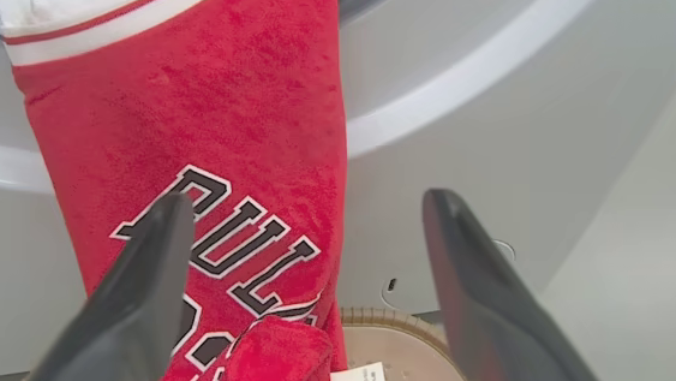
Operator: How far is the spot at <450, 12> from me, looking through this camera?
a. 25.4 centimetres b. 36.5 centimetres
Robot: a
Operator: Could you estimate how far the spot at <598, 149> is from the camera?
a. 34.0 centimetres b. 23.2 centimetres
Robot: a
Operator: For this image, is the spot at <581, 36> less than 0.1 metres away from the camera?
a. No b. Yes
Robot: a
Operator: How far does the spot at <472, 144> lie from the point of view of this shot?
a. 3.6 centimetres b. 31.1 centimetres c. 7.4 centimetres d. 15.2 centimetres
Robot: b
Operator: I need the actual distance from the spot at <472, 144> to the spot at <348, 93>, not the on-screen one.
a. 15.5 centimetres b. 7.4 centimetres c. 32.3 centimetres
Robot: b
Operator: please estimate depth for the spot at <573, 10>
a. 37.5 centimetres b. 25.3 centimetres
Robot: b
